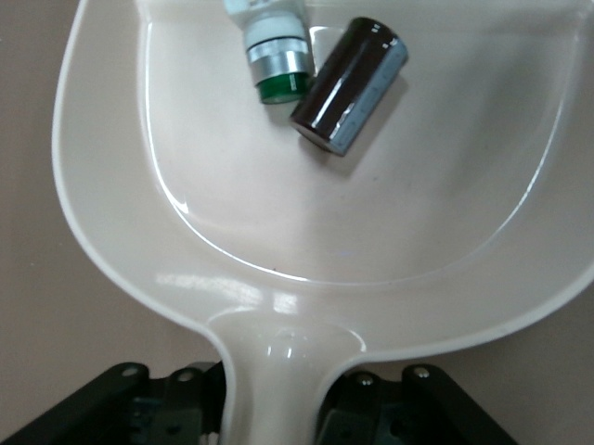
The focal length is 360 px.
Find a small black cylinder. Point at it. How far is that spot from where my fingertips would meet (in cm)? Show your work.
Where the fingertips would meet: at (277, 362), depth ≈ 16.4 cm
Small black cylinder: at (369, 55), depth ≈ 16.1 cm
Forward = object depth − fingertip depth = 16.1 − 16.4 = -0.3 cm
Right of the fingertips ≈ 4.2 cm
Down from the fingertips ≈ -14.0 cm
Total distance = √(forward² + right² + down²) = √((-0.3)² + 4.2² + (-14.0)²) = 14.6 cm
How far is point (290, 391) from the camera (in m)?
0.119
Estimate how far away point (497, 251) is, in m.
0.165
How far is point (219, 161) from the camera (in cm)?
19.7
